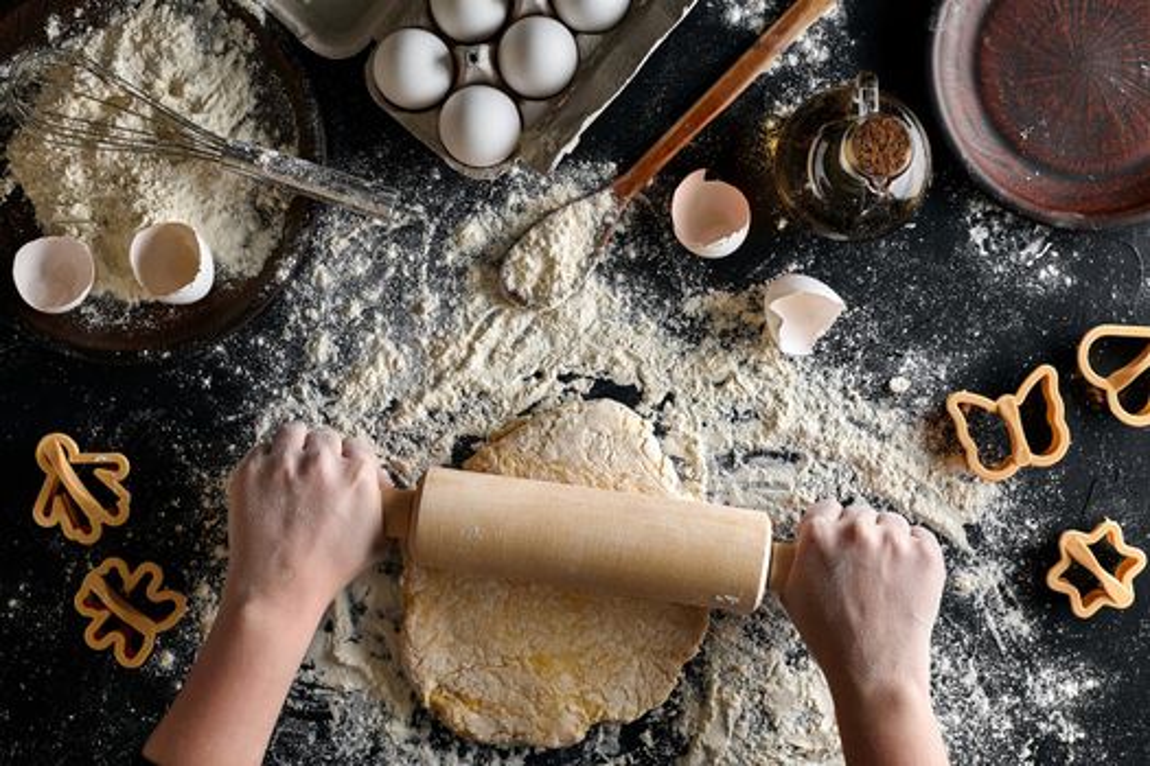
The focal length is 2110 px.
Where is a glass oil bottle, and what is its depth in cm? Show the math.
Position in the image: (853, 163)
Edges: (780, 202), (921, 123)
Size in the image = √((921 − 780)² + (202 − 123)²) = 162 px
True size ≈ 8.7 cm
Depth = focal length × true size / size in the image = 2110 × 8.7 / 162 = 113.3 cm
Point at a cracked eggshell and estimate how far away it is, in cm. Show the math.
Position in the image: (710, 215)
Edges: (684, 178), (734, 250)
Size in the image = √((734 − 684)² + (250 − 178)²) = 88 px
True size ≈ 4.9 cm
Depth = focal length × true size / size in the image = 2110 × 4.9 / 88 = 117.5 cm
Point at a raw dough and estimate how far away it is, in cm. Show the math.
Position in the image: (537, 624)
Edges: (502, 743), (621, 405)
Size in the image = √((621 − 502)² + (743 − 405)²) = 358 px
True size ≈ 19.6 cm
Depth = focal length × true size / size in the image = 2110 × 19.6 / 358 = 115.5 cm
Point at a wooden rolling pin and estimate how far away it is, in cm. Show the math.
Position in the image: (590, 539)
Edges: (388, 513), (787, 565)
Size in the image = √((787 − 388)² + (565 − 513)²) = 402 px
True size ≈ 21.0 cm
Depth = focal length × true size / size in the image = 2110 × 21.0 / 402 = 110.2 cm
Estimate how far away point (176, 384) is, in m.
1.189
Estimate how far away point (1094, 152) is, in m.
1.189
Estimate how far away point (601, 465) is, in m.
1.161
